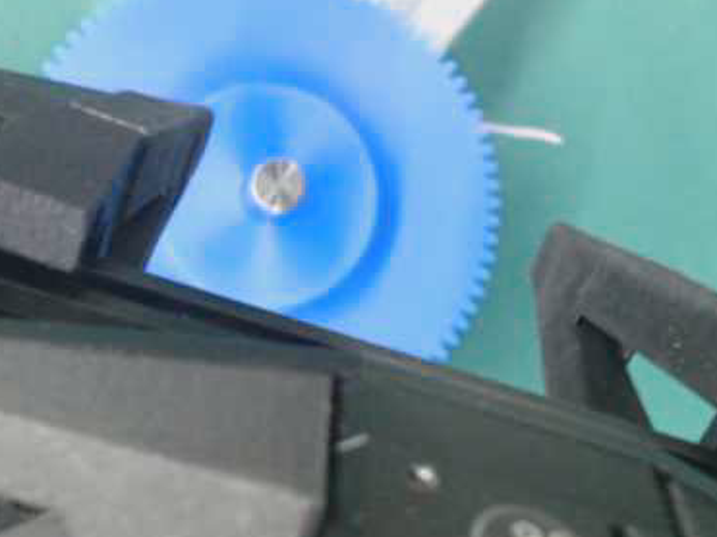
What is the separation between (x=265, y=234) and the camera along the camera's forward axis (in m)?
0.30

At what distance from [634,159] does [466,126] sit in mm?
51

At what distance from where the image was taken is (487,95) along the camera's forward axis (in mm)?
326

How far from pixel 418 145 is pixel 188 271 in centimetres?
6.3

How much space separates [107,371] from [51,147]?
1.48 inches

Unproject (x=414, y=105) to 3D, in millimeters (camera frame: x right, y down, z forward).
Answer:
(14, -39, 304)

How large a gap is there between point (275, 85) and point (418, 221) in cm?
4.7

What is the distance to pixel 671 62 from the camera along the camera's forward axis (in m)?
0.33

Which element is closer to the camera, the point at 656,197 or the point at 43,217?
the point at 43,217

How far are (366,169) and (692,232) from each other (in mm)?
90

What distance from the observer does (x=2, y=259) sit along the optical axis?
124mm

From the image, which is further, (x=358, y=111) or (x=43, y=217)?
(x=358, y=111)

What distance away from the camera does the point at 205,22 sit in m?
0.30

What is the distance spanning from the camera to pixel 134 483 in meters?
0.09

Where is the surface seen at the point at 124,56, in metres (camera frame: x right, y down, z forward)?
(-0.055, -0.050, 0.300)

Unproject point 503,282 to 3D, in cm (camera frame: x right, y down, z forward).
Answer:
(3.8, 0.4, 32.7)

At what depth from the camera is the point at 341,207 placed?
30.0cm

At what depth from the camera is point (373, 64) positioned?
30.3cm

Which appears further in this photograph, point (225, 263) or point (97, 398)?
point (225, 263)

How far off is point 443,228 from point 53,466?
218 mm

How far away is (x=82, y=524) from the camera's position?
0.09m
